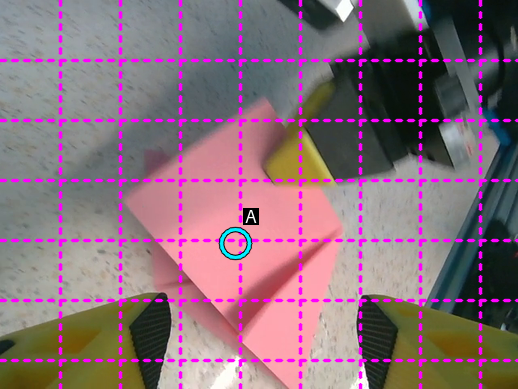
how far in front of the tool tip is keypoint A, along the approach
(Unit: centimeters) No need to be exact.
8 cm
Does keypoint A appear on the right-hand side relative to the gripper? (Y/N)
N
